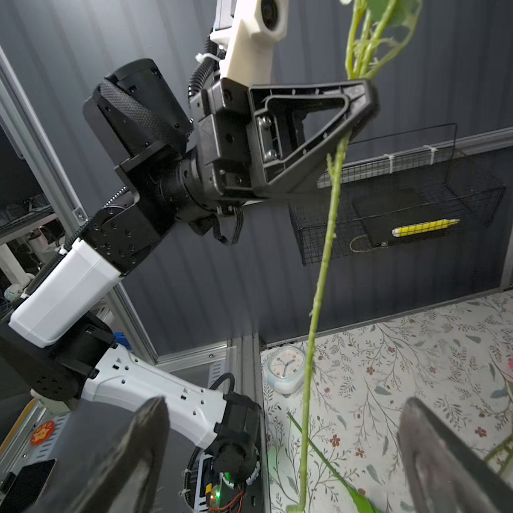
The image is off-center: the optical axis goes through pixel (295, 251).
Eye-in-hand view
**Question:** Suppose the camera sits at the origin with axes x right, y down, z forward. Where, in centimetres, is the clock?
**Answer:** (0.5, 24.0, 65.4)

